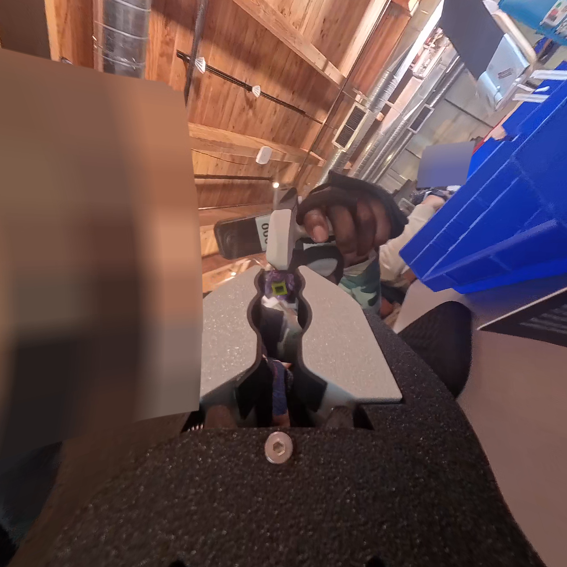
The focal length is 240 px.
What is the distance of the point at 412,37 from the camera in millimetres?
3465

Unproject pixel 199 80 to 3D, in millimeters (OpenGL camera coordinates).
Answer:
(-888, 2150, -2523)

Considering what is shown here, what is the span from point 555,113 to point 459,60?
22.712 ft

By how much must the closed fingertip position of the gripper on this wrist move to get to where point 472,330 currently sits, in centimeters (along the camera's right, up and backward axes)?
(19.6, -5.7, -10.0)

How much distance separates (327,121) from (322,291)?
5007 mm

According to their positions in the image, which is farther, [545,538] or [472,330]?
[472,330]

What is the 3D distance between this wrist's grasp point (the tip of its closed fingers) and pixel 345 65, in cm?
536.1

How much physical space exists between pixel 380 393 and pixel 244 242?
228 mm

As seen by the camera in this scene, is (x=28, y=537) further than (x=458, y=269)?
No

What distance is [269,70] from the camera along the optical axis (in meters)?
3.037

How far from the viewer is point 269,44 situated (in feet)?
9.199

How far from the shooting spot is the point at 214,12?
7.227ft

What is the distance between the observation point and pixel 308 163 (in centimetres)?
475.2

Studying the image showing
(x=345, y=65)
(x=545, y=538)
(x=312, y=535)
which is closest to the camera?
(x=312, y=535)

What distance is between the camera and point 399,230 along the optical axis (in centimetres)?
20.7

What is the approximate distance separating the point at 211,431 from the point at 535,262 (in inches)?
10.61

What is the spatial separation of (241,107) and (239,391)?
3889mm

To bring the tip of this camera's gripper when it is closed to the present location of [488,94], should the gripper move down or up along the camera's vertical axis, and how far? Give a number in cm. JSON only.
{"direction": "up", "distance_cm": 75.8}

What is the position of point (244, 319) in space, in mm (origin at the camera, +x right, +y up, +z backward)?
(-14, -13, -89)

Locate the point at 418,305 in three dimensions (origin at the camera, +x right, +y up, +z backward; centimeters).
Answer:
(26.2, -4.3, -46.1)

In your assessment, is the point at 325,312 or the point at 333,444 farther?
the point at 325,312

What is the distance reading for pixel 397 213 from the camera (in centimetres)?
20.2

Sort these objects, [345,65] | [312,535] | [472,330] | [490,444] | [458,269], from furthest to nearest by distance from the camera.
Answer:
1. [345,65]
2. [458,269]
3. [472,330]
4. [490,444]
5. [312,535]

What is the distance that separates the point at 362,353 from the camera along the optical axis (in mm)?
77

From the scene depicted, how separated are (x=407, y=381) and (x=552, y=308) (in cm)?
4.5

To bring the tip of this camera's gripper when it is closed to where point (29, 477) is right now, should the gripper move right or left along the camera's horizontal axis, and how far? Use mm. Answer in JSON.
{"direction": "left", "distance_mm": 211}

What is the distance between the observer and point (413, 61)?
4.585 m
